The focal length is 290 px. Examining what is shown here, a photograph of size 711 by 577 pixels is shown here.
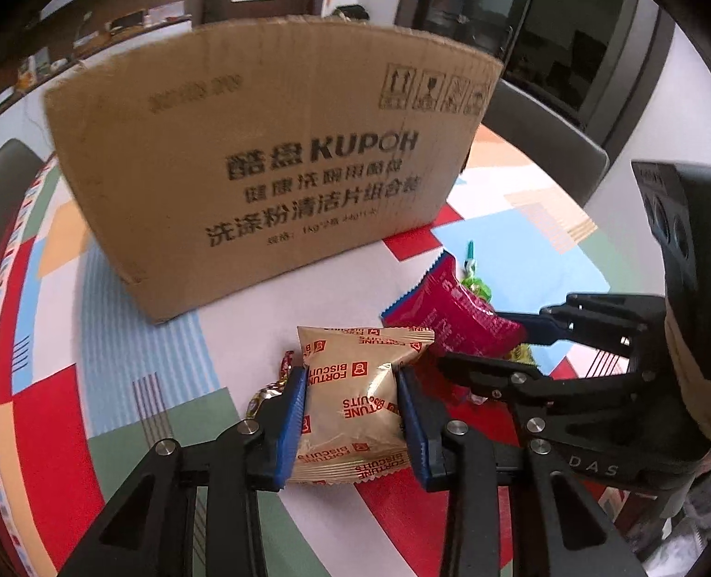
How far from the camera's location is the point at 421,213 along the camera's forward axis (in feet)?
0.685

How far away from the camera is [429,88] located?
0.373 feet

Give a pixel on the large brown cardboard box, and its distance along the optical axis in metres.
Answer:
[272, 173], 0.115 metres

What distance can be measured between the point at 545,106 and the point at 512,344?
65.9cm

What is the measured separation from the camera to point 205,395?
13.2 cm

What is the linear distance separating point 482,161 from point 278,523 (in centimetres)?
44.7

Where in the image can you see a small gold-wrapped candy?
(267, 391)

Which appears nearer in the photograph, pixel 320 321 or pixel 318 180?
pixel 318 180

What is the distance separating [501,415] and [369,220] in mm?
153

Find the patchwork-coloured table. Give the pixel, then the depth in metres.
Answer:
[134, 315], 0.148 metres

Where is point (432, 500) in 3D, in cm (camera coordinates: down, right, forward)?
(11.3, 4.2, 11.8)

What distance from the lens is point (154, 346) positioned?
0.140 metres

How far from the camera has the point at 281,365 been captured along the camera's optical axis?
151 millimetres

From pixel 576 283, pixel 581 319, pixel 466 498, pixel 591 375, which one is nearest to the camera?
pixel 466 498

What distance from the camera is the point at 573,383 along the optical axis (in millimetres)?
82

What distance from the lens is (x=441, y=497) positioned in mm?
119

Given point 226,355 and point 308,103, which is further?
point 226,355

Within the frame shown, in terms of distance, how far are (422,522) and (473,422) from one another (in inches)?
2.62

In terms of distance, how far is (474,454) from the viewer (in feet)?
0.204

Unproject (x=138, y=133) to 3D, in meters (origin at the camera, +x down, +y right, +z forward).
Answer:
(-0.054, -0.073, 0.065)
